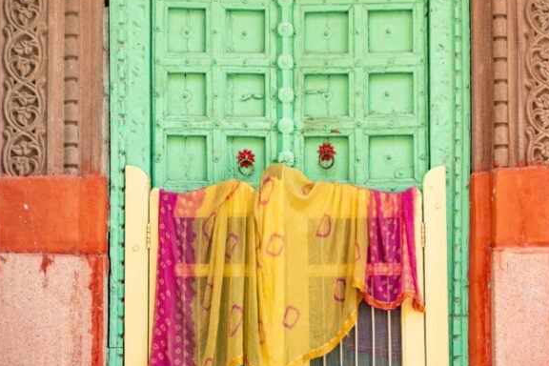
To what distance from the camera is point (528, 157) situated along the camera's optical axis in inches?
199

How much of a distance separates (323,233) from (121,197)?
4.08 feet

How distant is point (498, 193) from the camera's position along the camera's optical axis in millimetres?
5023

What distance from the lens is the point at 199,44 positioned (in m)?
5.39

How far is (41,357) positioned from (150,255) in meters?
0.85

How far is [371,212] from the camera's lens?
16.9 ft

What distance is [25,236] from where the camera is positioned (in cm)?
509

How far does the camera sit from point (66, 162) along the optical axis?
5.17 meters

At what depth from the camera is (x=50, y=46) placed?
203 inches

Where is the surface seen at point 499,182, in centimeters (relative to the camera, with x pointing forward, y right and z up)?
(503, 131, 0)

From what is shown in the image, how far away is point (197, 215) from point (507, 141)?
73.9 inches

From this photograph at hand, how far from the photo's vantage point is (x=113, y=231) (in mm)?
5253

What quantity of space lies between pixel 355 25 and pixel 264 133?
2.87ft

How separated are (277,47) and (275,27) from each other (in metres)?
0.12

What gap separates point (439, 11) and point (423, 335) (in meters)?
1.96

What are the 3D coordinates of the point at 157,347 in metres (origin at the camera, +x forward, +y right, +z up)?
(5.12, -0.69, -0.97)

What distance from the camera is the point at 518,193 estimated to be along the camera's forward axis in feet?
16.5

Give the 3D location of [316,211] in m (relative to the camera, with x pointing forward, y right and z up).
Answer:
(5.15, 0.25, -0.17)
